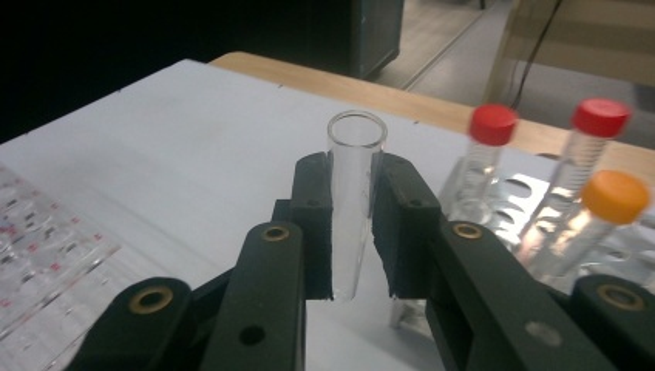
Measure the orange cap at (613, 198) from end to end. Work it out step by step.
Real size ~ 2.1 cm
Edges: (602, 219), (628, 174)
Size in the image = sqrt((628 - 602)**2 + (219 - 174)**2) = 52 px
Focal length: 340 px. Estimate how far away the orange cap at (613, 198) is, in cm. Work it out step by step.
Depth = focal length * real size / size in the image = 340 * 2.1 / 52 = 13.7 cm
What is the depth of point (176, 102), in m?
0.449
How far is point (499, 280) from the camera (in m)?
0.059
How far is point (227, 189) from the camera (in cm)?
32.3
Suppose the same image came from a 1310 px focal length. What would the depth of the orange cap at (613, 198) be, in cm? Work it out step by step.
Depth = focal length * real size / size in the image = 1310 * 2.1 / 52 = 52.9 cm
